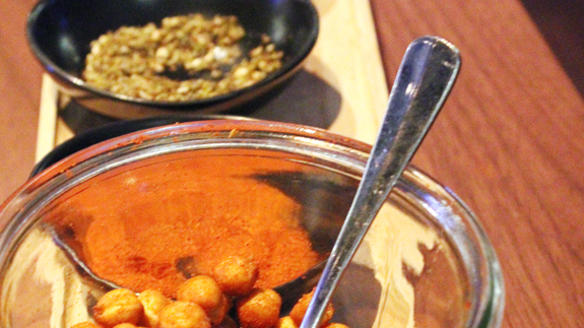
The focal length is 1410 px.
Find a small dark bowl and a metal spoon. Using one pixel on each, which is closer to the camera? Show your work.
Small dark bowl: pixel (160, 1), depth ≈ 50.4 cm
Metal spoon: pixel (384, 167), depth ≈ 31.8 cm
Depths: 31.8 < 50.4
Answer: metal spoon
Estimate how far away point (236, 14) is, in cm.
49.8
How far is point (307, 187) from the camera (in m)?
0.342
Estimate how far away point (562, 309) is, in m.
0.395
